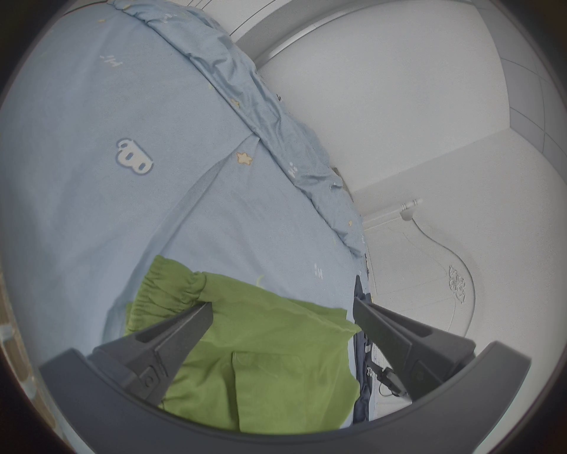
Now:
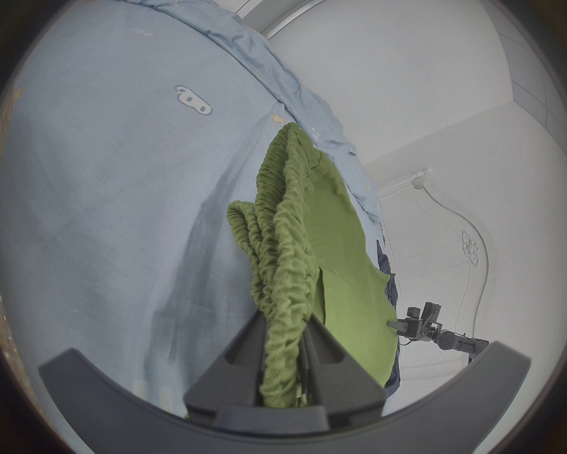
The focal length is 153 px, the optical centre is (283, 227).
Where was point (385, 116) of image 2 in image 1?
[378, 145]
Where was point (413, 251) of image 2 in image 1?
[397, 285]
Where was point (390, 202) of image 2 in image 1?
[377, 232]
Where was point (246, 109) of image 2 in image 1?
[200, 154]
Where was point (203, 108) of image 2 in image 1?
[142, 166]
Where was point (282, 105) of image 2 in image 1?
[256, 138]
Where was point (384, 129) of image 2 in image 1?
[377, 157]
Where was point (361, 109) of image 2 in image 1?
[354, 137]
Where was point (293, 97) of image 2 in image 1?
[271, 129]
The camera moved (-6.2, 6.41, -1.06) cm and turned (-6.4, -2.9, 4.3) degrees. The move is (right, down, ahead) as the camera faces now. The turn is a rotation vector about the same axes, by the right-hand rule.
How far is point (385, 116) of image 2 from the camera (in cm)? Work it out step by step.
Match in image 1: (378, 145)
Lens distortion: too large to triangulate
Estimated depth ≈ 108.2 cm
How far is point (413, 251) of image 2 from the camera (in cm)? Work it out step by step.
Match in image 1: (397, 285)
Lens distortion: too large to triangulate
Estimated depth ≈ 80.7 cm
